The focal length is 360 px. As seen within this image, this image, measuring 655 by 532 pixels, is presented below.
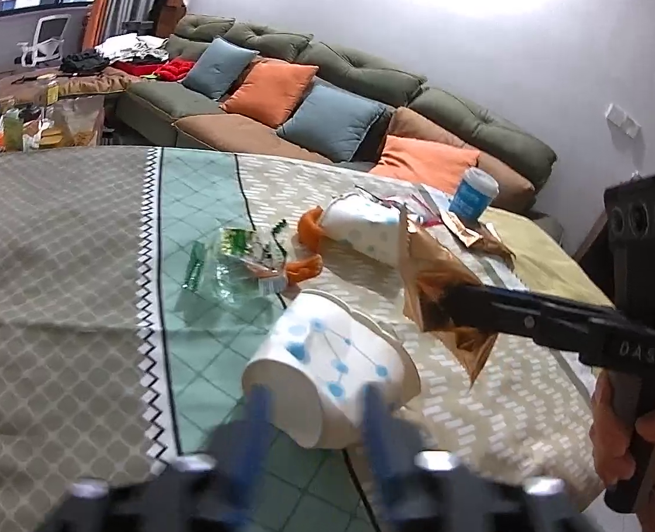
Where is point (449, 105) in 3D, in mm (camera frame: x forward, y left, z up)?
(1465, -556, 745)

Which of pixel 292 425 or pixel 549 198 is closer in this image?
pixel 292 425

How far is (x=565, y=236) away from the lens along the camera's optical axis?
1.446m

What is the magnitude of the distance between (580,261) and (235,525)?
5.886 ft

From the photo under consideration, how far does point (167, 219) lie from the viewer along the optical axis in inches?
10.02

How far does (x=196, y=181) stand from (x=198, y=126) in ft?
4.499

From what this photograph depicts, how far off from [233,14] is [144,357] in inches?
119.96

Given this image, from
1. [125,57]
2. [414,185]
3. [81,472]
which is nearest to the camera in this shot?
[81,472]

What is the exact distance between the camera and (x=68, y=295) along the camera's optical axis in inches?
6.59

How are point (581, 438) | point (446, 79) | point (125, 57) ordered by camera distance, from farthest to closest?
1. point (125, 57)
2. point (446, 79)
3. point (581, 438)

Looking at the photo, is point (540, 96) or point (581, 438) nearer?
point (581, 438)

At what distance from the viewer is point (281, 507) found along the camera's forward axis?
0.132 meters

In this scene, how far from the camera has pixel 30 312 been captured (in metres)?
0.146

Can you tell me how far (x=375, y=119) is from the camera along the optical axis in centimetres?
152.8

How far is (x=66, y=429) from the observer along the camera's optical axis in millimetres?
115

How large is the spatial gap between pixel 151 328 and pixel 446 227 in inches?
14.95

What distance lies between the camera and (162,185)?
0.287 m

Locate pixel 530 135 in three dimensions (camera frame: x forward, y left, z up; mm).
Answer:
(1360, -908, 608)

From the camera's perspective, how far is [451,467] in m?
0.070

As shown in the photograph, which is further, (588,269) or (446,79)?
(446,79)

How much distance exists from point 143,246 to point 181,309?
0.207 feet

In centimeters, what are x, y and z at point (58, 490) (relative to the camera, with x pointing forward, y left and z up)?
(9.3, 11.0, -8.8)

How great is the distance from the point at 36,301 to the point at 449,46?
6.429ft
